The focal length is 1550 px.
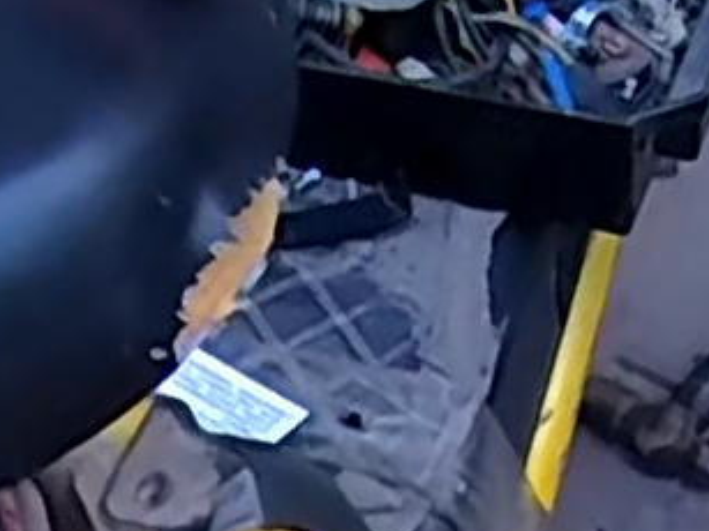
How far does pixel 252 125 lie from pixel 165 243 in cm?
6.0

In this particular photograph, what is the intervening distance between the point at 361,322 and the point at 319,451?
74 millimetres

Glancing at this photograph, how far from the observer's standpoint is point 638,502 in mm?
1060

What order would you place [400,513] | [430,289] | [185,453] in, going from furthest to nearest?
[430,289]
[400,513]
[185,453]

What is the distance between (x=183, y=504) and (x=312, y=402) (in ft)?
0.73

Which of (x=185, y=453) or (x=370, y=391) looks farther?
(x=370, y=391)

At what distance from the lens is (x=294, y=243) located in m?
0.78

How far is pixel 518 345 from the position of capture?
0.80 m

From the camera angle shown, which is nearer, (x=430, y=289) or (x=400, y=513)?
(x=400, y=513)

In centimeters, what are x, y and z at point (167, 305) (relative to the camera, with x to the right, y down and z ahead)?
(-4.4, 0.9, 37.2)

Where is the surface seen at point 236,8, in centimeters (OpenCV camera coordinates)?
(-3.4, -7.4, 44.4)

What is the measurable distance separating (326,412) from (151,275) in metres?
0.35

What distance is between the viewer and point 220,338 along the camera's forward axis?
74.6 cm

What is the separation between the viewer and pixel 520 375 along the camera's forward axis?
793 millimetres

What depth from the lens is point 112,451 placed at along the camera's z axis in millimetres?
506

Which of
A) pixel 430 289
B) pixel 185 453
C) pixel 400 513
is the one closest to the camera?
pixel 185 453

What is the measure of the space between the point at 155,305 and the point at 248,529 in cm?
15.9

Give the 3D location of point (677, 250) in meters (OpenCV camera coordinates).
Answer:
(0.246, -0.011, 1.173)

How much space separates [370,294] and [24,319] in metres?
0.41

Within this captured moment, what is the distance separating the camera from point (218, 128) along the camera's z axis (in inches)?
15.60

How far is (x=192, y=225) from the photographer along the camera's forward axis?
378 mm

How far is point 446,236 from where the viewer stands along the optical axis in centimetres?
77.4
